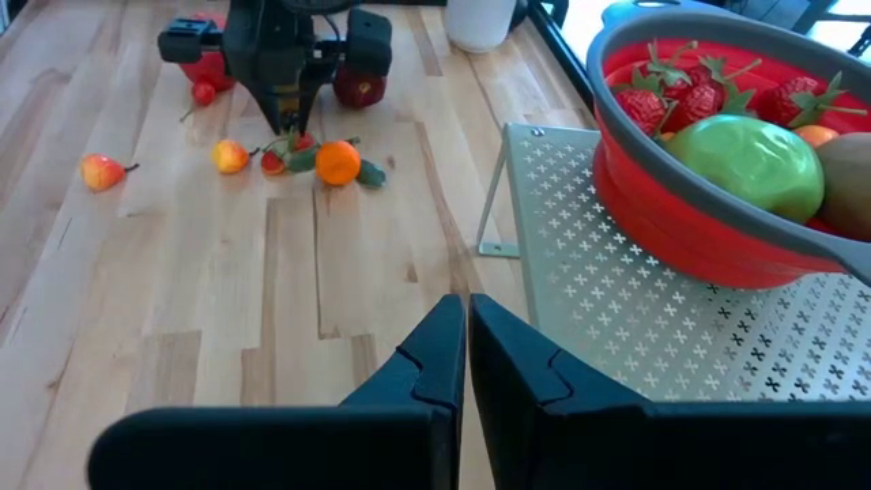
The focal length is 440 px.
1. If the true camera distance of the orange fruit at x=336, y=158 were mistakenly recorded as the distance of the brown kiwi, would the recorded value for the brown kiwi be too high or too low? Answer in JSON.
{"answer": "too high"}
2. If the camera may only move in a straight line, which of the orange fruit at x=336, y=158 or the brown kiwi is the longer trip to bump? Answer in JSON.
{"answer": "the orange fruit"}
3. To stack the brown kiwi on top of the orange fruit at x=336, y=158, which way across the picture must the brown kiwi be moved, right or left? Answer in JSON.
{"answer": "left"}
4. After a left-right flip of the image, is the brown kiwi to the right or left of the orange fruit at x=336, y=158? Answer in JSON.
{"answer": "left"}
